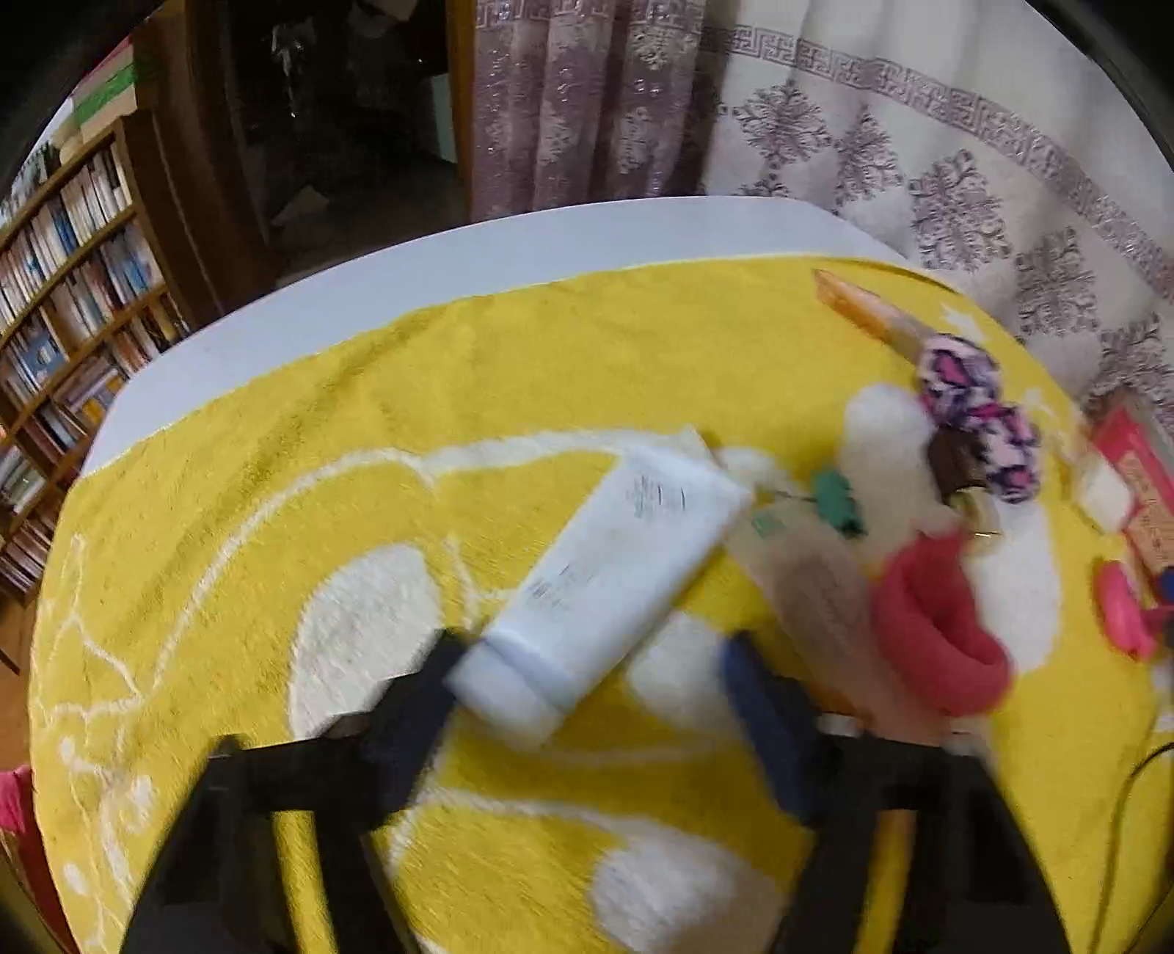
Operator: Compared with 8 cm, is the white tube wider? (yes/no)
Robot: No
Operator: Which way, left or right, should the white tube be dragged across the image to reach the yellow towel at (x=294, y=456)?
Robot: left
